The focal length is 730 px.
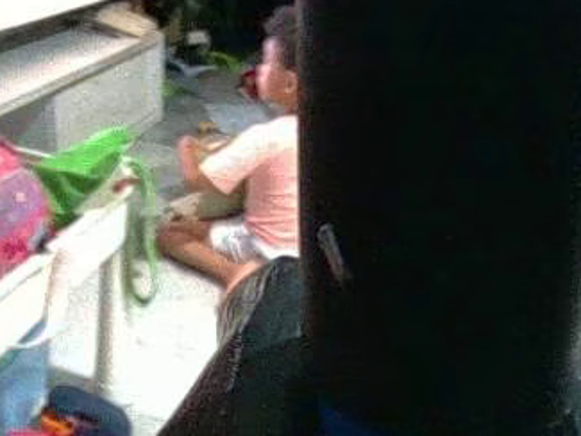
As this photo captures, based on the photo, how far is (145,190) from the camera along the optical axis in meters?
1.08

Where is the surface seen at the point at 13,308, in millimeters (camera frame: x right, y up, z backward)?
(-316, -104, -852)

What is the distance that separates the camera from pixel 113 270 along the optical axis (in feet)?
3.58

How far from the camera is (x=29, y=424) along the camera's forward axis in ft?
3.72

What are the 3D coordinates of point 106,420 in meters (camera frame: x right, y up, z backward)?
(-0.288, -0.320, -1.152)

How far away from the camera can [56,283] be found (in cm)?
92.6

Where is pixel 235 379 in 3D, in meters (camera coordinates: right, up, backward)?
(-0.005, -0.014, -0.065)

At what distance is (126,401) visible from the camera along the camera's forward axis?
1253 millimetres

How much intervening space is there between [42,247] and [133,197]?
0.18 meters

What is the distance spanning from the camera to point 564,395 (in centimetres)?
5.7

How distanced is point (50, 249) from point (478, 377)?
0.91 metres

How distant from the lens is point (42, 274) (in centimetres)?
89.5

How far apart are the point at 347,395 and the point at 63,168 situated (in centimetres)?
97.1

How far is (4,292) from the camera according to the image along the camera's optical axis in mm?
833

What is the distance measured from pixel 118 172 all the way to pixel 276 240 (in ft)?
2.09

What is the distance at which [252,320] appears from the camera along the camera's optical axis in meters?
0.07
